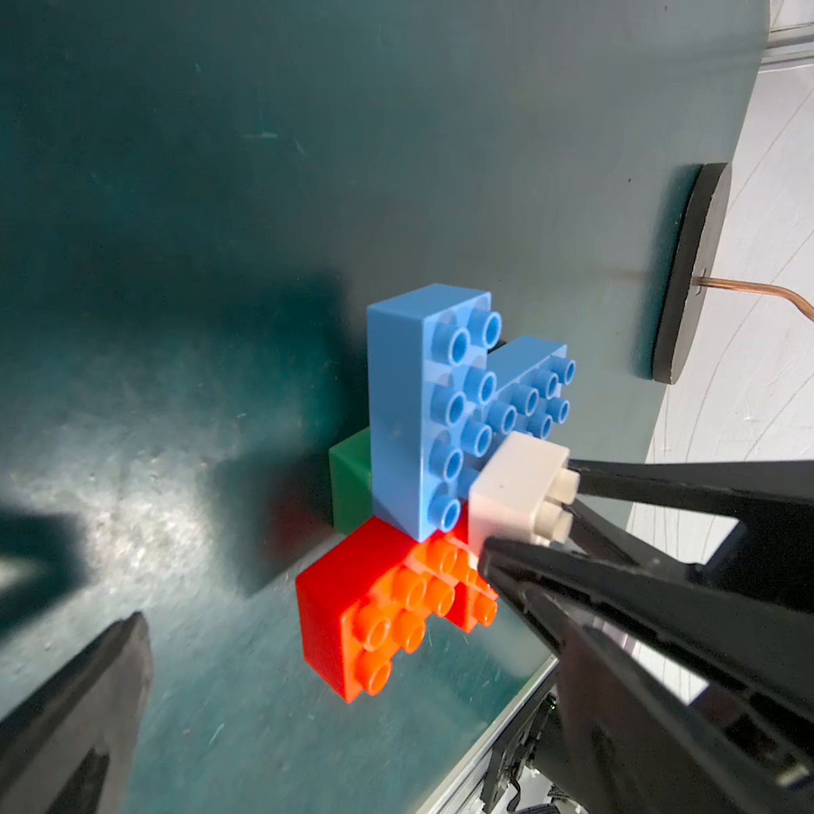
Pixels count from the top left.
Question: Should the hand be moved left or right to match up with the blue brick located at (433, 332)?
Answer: Right.

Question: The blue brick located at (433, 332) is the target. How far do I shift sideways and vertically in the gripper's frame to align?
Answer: 1.8 cm right / 5.1 cm up.

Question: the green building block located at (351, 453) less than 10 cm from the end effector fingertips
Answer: Yes.

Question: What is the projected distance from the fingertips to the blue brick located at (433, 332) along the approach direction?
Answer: 4.3 cm.

